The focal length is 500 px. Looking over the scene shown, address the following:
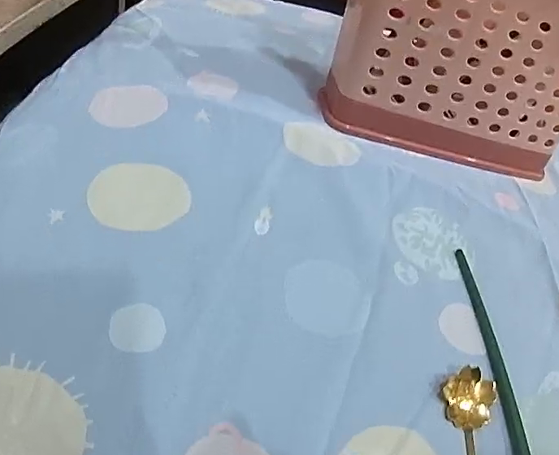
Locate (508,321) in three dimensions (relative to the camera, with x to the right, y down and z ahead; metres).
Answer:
(0.120, 0.043, 0.239)

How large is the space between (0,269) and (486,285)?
24.4cm

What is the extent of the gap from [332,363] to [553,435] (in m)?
0.12

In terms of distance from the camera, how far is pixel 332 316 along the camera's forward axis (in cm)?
21.8

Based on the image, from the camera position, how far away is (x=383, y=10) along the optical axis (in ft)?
0.91

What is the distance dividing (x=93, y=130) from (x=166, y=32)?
155 millimetres

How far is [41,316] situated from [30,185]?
0.09 meters

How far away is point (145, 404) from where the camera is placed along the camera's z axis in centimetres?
17.2

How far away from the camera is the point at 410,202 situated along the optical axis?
0.944ft

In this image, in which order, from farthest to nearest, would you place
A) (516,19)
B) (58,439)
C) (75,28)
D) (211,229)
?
(75,28) > (516,19) > (211,229) > (58,439)

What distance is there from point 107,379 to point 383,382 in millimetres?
113

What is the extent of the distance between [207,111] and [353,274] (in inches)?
5.63

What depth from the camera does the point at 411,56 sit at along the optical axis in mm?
295

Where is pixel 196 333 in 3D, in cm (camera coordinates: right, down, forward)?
(-3.4, 4.3, 19.8)

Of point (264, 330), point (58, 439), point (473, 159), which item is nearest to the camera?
point (58, 439)

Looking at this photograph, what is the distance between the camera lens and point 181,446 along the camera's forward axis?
163 millimetres

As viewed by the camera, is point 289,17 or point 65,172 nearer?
point 65,172

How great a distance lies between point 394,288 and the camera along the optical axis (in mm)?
238

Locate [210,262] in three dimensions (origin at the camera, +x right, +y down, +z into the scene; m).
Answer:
(-0.031, 0.016, 0.227)

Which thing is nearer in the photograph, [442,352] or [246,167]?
[442,352]

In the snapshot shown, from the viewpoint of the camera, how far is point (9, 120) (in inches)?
11.21

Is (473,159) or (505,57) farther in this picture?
(473,159)

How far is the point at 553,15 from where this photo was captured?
263 millimetres
